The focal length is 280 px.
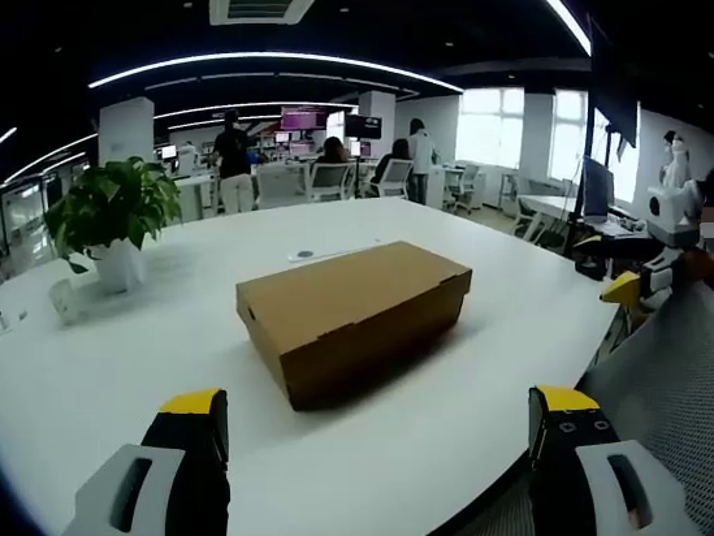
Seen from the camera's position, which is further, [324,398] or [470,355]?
[470,355]

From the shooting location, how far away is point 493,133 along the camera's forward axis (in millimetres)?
4543

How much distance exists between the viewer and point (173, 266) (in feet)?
1.972

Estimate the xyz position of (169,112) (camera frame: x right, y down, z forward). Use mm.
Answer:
(-4393, -3529, 4456)

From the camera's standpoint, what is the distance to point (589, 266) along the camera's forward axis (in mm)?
568

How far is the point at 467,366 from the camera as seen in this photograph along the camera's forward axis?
0.326 m

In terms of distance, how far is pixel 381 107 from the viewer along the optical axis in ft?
19.758

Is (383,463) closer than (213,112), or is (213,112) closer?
(383,463)

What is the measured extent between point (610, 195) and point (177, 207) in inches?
64.11

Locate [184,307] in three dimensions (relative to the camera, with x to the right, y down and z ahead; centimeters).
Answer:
(-32.4, 7.2, 43.6)

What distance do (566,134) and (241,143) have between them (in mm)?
5005

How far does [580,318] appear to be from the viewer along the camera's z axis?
39.7 cm

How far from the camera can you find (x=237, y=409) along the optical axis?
261 mm

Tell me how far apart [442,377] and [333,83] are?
22.834 feet

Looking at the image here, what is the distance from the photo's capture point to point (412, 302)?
1.031 ft

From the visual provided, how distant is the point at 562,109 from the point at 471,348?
5.330 m

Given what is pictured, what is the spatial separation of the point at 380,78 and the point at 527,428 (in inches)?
262.05

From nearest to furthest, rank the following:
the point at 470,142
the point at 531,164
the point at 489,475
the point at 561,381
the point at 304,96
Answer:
1. the point at 489,475
2. the point at 561,381
3. the point at 531,164
4. the point at 470,142
5. the point at 304,96

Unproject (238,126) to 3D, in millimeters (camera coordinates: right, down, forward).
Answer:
(-1287, -1490, 2460)

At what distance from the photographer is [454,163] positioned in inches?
209.18

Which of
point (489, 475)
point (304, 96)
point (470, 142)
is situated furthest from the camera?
point (304, 96)

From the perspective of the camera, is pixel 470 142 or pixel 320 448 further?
pixel 470 142

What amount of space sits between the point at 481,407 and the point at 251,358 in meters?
0.297
